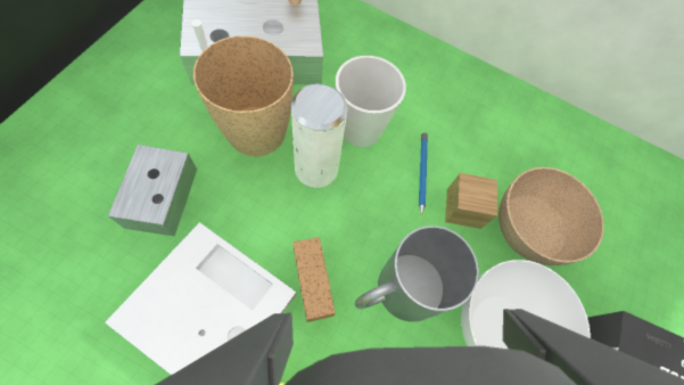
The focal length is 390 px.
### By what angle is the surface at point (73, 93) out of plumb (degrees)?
90

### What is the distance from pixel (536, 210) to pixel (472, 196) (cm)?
11

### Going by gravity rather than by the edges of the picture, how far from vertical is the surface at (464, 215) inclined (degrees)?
1

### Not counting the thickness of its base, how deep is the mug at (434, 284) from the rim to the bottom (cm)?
10

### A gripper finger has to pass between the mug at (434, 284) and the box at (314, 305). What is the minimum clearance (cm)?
2

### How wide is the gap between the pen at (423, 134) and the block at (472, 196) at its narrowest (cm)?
3

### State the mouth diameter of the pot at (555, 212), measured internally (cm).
11

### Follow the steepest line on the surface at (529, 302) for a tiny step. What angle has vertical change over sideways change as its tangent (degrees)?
46

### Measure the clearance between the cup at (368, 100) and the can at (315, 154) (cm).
2

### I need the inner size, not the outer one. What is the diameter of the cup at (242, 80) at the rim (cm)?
9

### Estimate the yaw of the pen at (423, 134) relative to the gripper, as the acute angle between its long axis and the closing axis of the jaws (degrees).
84

